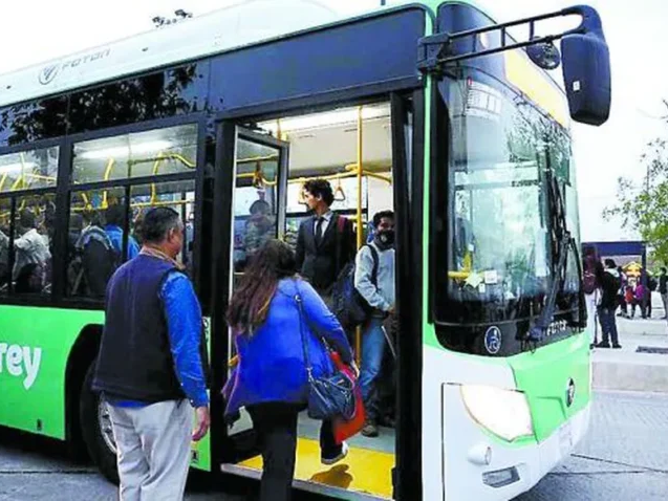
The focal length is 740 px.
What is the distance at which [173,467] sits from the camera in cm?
352

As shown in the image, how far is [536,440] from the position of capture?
3964 mm

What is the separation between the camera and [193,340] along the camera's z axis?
340cm

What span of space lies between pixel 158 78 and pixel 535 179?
8.57 ft

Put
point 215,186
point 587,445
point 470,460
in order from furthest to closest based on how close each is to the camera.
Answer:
point 587,445 > point 215,186 > point 470,460

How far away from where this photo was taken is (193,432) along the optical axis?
3.87 m

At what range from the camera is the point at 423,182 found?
12.4 feet

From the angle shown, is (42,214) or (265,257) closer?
(265,257)

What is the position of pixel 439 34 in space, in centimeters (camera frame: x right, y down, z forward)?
(53, -109, 375)

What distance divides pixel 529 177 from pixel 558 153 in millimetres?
598

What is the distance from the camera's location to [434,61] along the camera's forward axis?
12.3 ft

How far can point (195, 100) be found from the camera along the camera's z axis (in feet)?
16.0

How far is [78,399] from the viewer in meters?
5.39

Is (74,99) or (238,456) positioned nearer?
(238,456)

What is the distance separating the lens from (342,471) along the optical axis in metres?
4.48

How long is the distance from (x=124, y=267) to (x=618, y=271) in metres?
14.9

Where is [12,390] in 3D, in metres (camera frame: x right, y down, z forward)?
(-2.52, 1.09, 5.78)

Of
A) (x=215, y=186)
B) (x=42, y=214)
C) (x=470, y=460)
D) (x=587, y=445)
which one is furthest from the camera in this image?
(x=587, y=445)

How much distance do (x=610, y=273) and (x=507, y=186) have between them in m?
10.6

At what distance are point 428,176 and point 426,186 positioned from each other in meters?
0.05

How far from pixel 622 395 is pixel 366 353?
578 centimetres

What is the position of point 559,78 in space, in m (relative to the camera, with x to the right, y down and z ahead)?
(1.58, -1.21, 5.21)

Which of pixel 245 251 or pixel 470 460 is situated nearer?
pixel 470 460
